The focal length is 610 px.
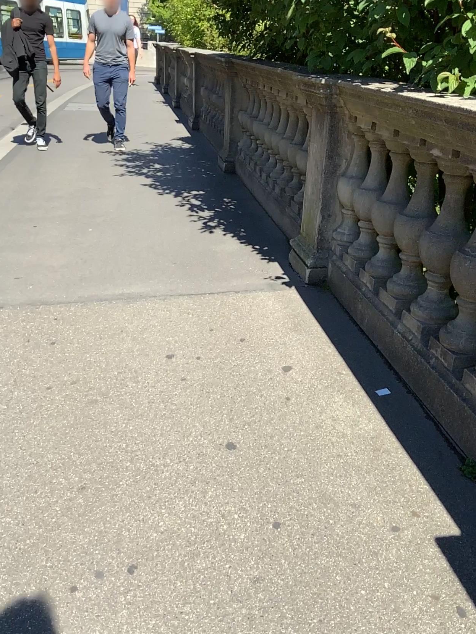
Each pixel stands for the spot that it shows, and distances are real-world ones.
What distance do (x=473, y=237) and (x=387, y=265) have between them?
72 cm

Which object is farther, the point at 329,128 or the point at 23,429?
the point at 329,128

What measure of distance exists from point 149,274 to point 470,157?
6.71 feet

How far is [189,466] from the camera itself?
1959mm

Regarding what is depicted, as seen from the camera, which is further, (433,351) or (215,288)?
(215,288)

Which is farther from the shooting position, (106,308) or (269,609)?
(106,308)

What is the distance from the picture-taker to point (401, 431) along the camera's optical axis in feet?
7.00

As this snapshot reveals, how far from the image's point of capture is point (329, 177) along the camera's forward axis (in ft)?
10.8

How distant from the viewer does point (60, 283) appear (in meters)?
3.44

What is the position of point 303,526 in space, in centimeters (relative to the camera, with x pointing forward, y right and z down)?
(171, 19, 59)

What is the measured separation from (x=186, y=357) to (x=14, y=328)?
2.83 feet

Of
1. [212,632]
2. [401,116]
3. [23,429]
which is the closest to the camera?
[212,632]

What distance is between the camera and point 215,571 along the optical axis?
5.12 feet

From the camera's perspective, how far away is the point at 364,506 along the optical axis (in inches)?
70.5

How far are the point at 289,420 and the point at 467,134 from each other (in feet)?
3.68

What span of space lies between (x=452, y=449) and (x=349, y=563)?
0.66 m

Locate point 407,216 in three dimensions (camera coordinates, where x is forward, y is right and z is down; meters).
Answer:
(2.51, 0.70, -0.41)

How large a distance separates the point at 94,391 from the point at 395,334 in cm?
123

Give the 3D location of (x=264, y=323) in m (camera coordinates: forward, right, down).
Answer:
(2.95, 0.13, 0.03)

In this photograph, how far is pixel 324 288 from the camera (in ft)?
10.8

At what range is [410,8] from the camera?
9.02 ft

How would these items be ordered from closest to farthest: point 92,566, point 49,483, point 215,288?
point 92,566 < point 49,483 < point 215,288

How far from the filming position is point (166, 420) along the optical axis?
2.20 meters
